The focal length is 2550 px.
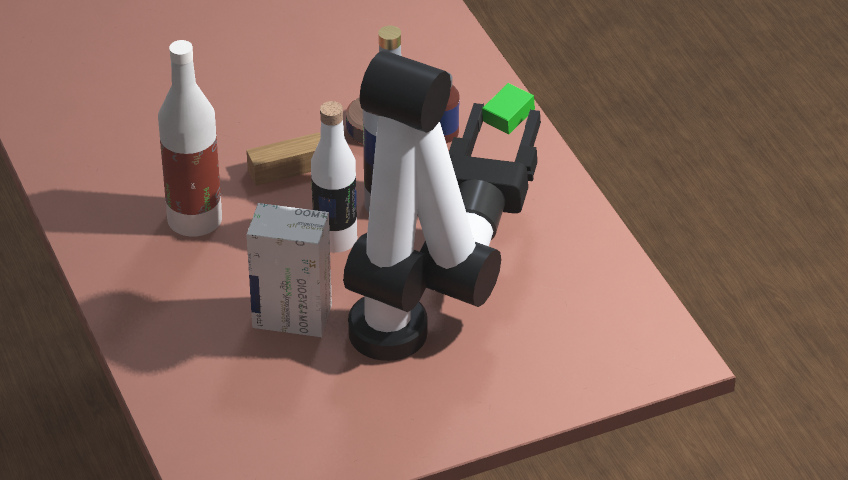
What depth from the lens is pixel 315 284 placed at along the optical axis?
329.9 centimetres

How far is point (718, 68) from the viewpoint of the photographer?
492.1 cm

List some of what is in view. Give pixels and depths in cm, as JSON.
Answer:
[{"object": "block", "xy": [282, 159], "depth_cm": 357.2}]

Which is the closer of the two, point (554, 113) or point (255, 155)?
point (255, 155)

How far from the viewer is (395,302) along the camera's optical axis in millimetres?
3258

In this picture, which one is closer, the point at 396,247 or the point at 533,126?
the point at 396,247

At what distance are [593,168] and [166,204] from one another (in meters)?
1.378

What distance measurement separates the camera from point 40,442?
420.1 cm

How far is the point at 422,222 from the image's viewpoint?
10.663 feet

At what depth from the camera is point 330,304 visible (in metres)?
3.396

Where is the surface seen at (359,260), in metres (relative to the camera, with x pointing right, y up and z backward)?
(-0.082, -0.026, -3.262)

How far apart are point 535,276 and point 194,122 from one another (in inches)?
19.83

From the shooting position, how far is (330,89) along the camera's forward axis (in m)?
3.743

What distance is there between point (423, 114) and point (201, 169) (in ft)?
1.461

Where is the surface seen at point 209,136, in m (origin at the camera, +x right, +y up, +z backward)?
(-0.286, 0.138, -3.407)

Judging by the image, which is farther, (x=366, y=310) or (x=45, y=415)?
(x=45, y=415)

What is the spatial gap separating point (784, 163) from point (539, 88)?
49.6 cm

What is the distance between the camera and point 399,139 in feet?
10.326
